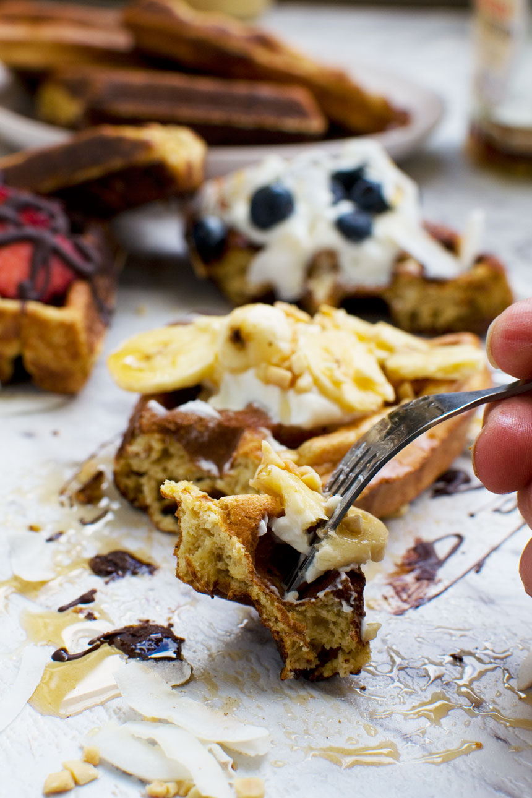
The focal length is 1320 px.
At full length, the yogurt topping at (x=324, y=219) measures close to 9 centimeters.
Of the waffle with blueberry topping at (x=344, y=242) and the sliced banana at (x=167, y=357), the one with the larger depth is the waffle with blueberry topping.
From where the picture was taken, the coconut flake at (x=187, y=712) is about 30 centimeters away.
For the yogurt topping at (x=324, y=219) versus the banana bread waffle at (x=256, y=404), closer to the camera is the banana bread waffle.
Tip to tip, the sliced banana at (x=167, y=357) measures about 3 centimeters.
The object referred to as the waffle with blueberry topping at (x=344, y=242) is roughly 11 centimeters long.
